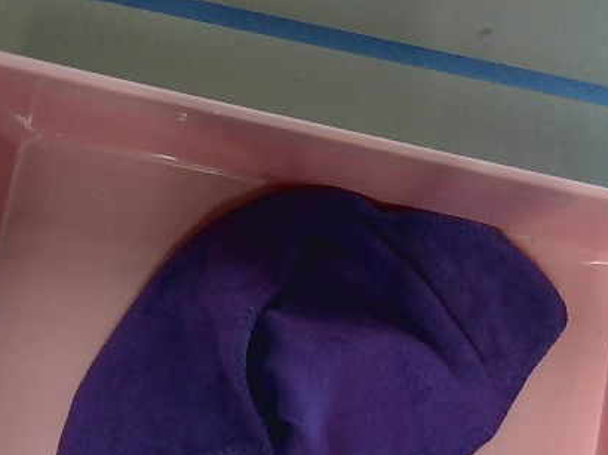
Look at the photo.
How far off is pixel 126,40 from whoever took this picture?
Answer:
Approx. 12.7 in
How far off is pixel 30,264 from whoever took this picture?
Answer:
Approx. 12.2 in
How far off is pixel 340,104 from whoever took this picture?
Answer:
Approx. 13.3 in
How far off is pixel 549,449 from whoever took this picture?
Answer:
Approx. 13.5 in
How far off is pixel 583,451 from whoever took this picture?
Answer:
Approx. 13.6 in
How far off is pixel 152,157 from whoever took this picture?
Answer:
Approx. 12.5 in
